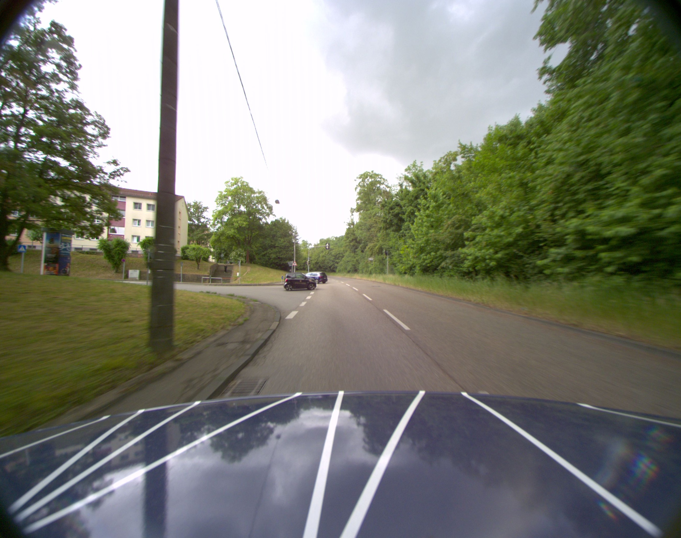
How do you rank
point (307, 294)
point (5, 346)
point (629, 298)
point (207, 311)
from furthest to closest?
point (307, 294), point (207, 311), point (629, 298), point (5, 346)

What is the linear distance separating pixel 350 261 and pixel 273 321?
131 ft

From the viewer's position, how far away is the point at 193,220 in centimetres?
6537

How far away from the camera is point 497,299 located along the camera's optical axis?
26.7 ft

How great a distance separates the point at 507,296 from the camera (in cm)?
773

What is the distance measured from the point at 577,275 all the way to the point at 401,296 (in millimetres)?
8249

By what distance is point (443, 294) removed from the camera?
1192 cm

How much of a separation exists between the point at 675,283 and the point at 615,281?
1.38 metres

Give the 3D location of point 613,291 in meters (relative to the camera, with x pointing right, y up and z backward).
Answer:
(5.99, -0.43, -5.27)

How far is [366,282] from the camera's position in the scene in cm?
2981

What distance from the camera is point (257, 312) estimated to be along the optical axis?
9.32 meters

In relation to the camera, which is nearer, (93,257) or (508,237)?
(508,237)

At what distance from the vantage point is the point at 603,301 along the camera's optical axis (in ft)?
16.5

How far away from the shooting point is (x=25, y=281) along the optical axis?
9.39 meters

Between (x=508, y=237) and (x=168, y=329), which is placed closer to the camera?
(x=168, y=329)

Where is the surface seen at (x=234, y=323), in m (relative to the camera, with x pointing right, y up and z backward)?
(-3.21, -1.55, -7.17)

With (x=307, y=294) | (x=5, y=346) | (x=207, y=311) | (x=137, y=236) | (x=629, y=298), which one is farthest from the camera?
(x=137, y=236)

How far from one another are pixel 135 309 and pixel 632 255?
1291 cm

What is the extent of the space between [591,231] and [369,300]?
28.3 feet

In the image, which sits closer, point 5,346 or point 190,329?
point 5,346

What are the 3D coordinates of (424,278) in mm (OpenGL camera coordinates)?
(4821, -406, -13945)

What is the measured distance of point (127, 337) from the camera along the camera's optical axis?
4.65 metres

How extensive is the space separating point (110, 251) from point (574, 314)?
45.0 m
